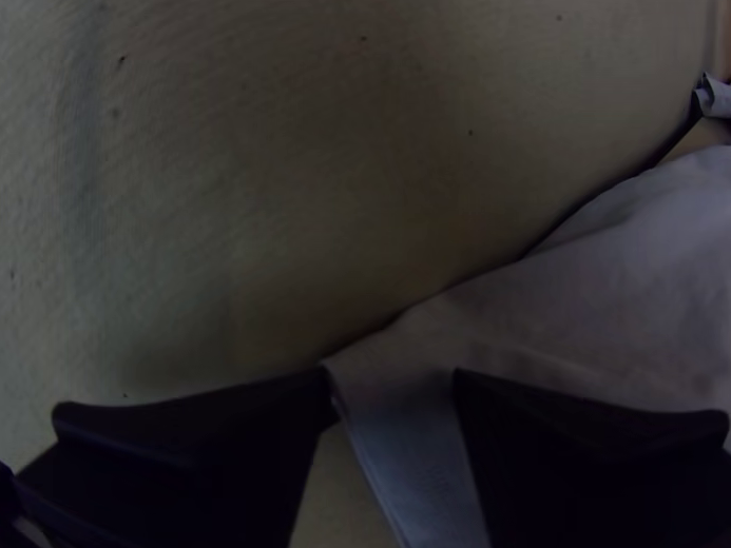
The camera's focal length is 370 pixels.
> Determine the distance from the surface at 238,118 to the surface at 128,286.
0.048 metres
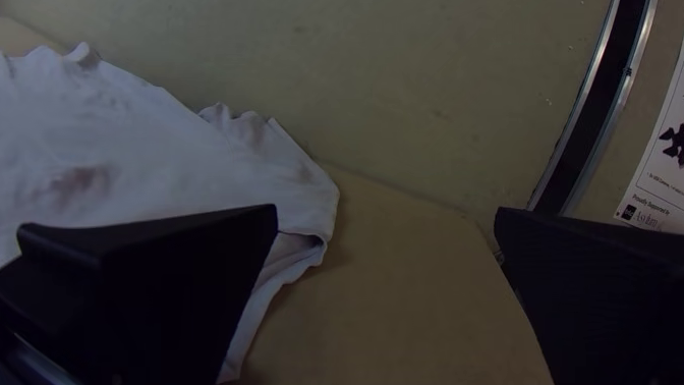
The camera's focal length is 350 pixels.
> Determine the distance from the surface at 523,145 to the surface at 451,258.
0.269 metres
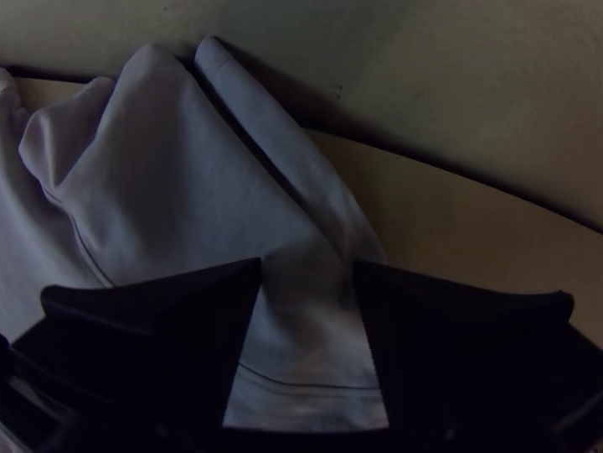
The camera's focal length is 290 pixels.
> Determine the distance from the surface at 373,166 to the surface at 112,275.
0.130 metres
